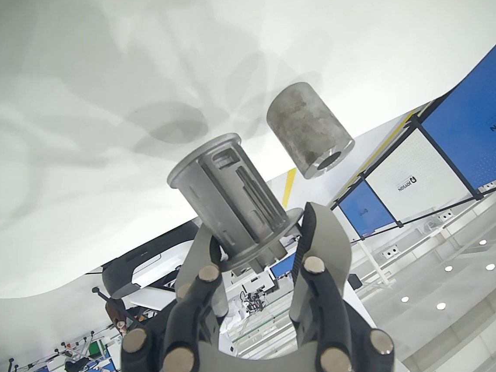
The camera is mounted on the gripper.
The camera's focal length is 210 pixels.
Find the distance between the ribbed metal cylinder at (227, 199) and the camera.
(1) 9.4 cm (2) 5.1 cm
1
teleop here, will the plain grey metal cylinder at (309, 129) fit between the pads at 2.1 cm open?
(1) Yes (2) No
2
The plain grey metal cylinder at (309, 129), length end to end?
(1) 11.4 cm (2) 21.3 cm (3) 6.1 cm (4) 3.3 cm
3
What's the camera depth reading for the plain grey metal cylinder at (309, 129)?
(1) 12.8 cm (2) 7.2 cm
1
